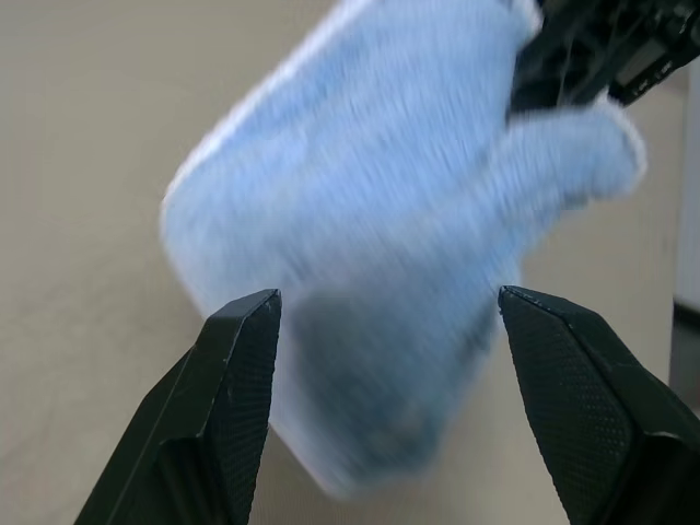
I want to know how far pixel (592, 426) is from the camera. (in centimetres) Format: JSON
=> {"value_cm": 6.7}
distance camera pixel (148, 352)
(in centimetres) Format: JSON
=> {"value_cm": 16.3}
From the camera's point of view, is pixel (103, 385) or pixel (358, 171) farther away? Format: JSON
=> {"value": "pixel (103, 385)"}
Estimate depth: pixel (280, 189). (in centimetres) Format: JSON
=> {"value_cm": 11.9}
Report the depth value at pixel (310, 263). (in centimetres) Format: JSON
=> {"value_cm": 10.9}
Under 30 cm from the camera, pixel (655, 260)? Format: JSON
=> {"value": true}
